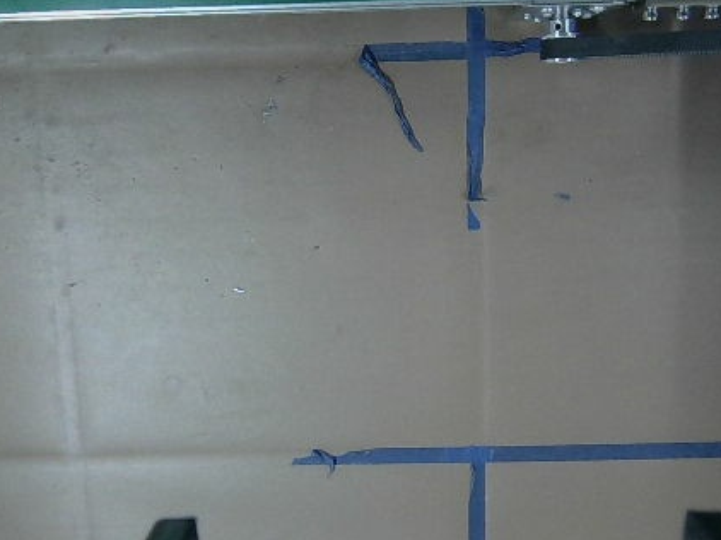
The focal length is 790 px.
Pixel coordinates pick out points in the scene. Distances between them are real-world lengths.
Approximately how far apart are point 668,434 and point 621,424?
3.0 cm

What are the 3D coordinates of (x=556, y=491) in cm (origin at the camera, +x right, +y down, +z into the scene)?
(12.0, 13.5, 48.7)

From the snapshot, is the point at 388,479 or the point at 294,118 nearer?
the point at 294,118

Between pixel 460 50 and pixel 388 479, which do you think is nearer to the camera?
pixel 460 50

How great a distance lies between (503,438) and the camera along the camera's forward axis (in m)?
0.483

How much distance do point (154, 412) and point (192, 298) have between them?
76 millimetres

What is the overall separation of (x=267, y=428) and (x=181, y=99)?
0.202m

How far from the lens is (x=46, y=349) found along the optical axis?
1.592 ft

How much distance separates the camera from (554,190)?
0.453 m

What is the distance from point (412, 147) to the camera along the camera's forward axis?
45.2 cm

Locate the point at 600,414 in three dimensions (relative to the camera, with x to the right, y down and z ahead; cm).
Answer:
(14.4, 8.7, 47.7)

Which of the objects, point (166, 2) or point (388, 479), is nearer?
point (166, 2)

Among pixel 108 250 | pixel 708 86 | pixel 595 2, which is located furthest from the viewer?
pixel 108 250

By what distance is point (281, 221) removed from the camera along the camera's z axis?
18.26 inches

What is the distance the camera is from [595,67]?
43.8 centimetres

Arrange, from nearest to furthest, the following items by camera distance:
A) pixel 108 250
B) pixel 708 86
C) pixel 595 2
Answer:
pixel 595 2
pixel 708 86
pixel 108 250

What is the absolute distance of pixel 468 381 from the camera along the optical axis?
477mm

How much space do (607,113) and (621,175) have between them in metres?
0.036

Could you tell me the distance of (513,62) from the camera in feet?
1.443

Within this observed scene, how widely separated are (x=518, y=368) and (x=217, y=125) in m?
0.226

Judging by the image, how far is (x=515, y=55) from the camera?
43.9cm

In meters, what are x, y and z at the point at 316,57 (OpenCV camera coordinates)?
(-0.024, -0.120, 0.445)
